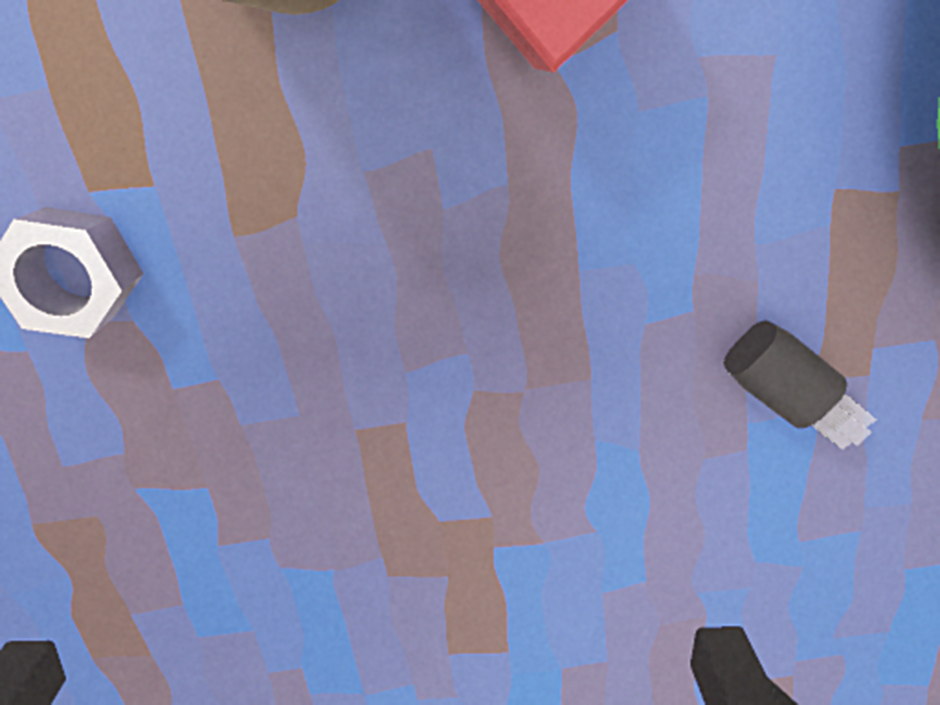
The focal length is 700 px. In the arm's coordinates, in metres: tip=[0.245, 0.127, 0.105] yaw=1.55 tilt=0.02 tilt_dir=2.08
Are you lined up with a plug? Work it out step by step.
Plug: pixel (797, 384)
Spot straight below the gripper: (408, 344)
Offset right in the picture ≈ 0.098 m
Offset up in the picture ≈ -0.007 m
Picture right, in the arm's axes = (cos(yaw), sin(yaw)) = (cos(1.55), sin(1.55)) = (0.021, 1.000)
Picture up, in the arm's axes = (-sin(yaw), cos(yaw)) = (-1.000, 0.021)
Move = offset right * picture right + offset up * picture up = 0.098 * (0.021, 1.000) + (-0.007) * (-1.000, 0.021) = (0.009, 0.098) m
Target = tip + move = (0.245, 0.127) + (0.009, 0.098) = (0.254, 0.225) m
Length of the move = sqrt(0.009^2 + 0.098^2) = 0.098 m
Lined up (within 0.02 m)? 0.098 >= 0.02, so no
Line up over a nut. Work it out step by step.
Nut: pixel (39, 287)
Spot straight below the gripper: (408, 344)
Offset right in the picture ≈ -0.085 m
Offset up in the picture ≈ 0.018 m
Picture right, in the arm's axes = (cos(yaw), sin(yaw)) = (cos(1.55), sin(1.55)) = (0.021, 1.000)
Picture up, in the arm's axes = (-sin(yaw), cos(yaw)) = (-1.000, 0.021)
Move = offset right * picture right + offset up * picture up = -0.085 * (0.021, 1.000) + 0.018 * (-1.000, 0.021) = (-0.020, -0.085) m
Target = tip + move = (0.245, 0.127) + (-0.020, -0.085) = (0.225, 0.042) m
Length of the move = sqrt((-0.020)^2 + (-0.085)^2) = 0.087 m
Already lined up (within 0.02 m)? 0.087 >= 0.02, so no
